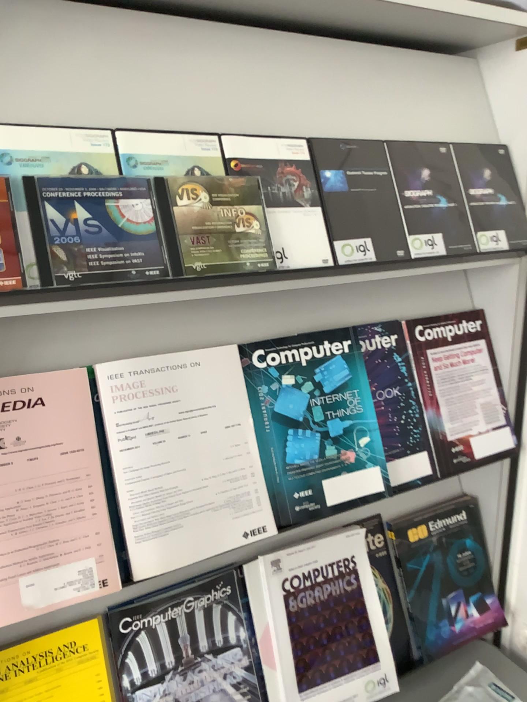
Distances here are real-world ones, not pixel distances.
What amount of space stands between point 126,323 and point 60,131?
10.4 inches

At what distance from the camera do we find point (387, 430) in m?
0.95

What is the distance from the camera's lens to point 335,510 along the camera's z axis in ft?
2.93

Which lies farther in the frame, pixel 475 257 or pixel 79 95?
pixel 475 257

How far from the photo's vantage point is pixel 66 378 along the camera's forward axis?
2.40 ft

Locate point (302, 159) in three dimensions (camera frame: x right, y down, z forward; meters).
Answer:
(0.05, -0.25, 0.80)

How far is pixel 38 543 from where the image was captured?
679 mm

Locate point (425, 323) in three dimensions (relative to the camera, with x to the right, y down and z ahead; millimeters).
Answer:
(291, -35, 1041)

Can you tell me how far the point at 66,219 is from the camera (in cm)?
63

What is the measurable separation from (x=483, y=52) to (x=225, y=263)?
0.66 meters

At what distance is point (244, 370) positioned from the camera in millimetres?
866

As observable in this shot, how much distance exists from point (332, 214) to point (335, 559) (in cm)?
59

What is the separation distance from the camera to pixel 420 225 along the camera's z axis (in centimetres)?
88

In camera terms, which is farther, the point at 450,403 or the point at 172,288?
the point at 450,403

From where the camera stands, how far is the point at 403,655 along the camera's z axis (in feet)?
3.61

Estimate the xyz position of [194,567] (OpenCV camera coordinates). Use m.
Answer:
(-0.11, 0.36, 0.92)

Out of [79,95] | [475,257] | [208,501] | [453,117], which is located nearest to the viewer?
[79,95]

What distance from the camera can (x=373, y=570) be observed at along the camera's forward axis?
1080mm

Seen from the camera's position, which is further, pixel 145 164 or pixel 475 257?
pixel 475 257

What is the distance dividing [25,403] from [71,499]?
129 millimetres

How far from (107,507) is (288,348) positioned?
1.14 ft

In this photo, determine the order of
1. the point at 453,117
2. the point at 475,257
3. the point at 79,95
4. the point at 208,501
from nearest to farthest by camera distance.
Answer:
the point at 79,95
the point at 208,501
the point at 475,257
the point at 453,117

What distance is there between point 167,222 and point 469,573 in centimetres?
91
